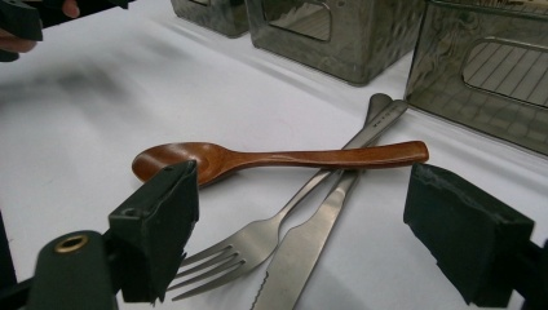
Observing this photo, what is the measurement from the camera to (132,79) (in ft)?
0.991

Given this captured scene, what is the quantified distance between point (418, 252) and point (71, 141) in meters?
0.269

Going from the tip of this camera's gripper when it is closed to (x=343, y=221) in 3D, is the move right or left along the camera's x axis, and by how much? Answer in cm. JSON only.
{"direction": "right", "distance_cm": 2.9}

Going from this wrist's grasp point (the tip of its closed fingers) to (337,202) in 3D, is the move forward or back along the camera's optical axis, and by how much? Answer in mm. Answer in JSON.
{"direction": "forward", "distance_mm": 47}

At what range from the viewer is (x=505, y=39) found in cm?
14.9

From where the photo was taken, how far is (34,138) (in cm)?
24.7

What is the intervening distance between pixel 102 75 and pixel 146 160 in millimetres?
195

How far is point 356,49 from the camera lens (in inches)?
8.65

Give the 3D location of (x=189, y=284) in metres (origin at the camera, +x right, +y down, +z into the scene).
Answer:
(-0.042, 0.065, 0.140)

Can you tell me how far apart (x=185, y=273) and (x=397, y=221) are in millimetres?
115

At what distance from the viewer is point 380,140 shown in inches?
7.64

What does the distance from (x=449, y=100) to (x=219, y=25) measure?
27.4 centimetres

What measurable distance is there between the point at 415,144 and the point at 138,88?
261mm

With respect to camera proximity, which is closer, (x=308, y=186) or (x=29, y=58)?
(x=308, y=186)

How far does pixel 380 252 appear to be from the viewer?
0.458 ft

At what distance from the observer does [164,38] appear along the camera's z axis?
371mm

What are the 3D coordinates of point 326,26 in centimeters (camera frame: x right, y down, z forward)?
(4.6, -11.2, 24.4)

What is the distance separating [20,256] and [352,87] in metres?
0.259

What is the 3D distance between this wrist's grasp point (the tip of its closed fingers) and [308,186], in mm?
57

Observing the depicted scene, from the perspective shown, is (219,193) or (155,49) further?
(155,49)

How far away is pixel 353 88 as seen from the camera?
240mm

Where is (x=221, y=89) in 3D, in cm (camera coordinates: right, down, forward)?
(-4.9, -6.2, 26.5)

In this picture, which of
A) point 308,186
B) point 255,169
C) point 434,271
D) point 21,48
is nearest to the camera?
point 434,271

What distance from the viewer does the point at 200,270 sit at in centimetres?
14.4

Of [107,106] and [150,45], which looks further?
[150,45]

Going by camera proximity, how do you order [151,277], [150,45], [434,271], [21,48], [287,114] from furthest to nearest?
[150,45] > [21,48] > [287,114] > [434,271] > [151,277]

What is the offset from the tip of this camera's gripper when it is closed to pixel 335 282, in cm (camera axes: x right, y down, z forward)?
(2.0, 5.4, 2.0)
